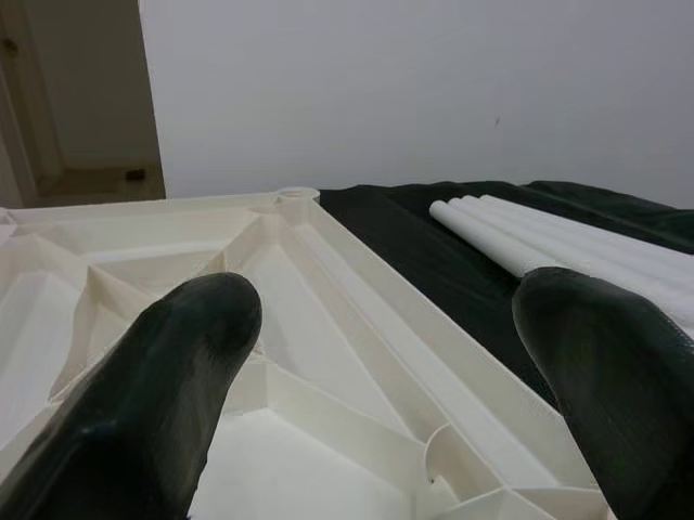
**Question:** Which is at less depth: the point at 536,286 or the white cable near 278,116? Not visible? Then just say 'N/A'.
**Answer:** N/A

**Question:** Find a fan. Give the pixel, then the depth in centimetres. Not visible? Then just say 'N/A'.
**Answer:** N/A

